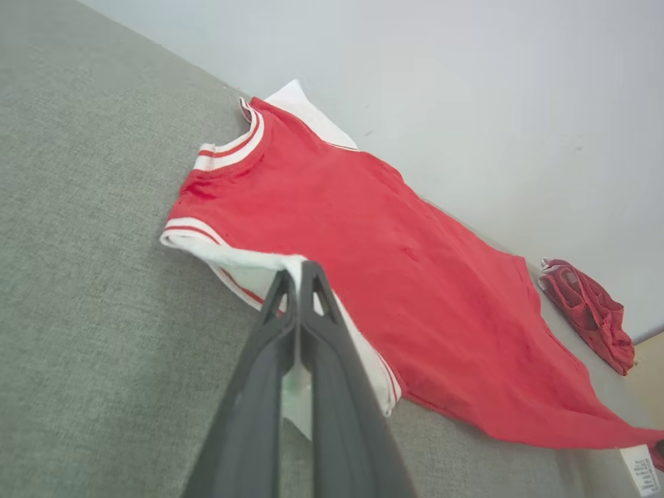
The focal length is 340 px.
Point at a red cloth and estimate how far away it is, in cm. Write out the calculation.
Location: (581, 298)
Edges: (574, 327), (609, 295)
Apparent size = √((609 − 574)² + (327 − 295)²) = 47 px
True size ≈ 6.9 cm
Distance = focal length × true size / apparent size = 340 × 6.9 / 47 = 49.9 cm
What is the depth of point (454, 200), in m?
0.728
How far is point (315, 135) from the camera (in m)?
0.362
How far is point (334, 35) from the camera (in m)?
0.518
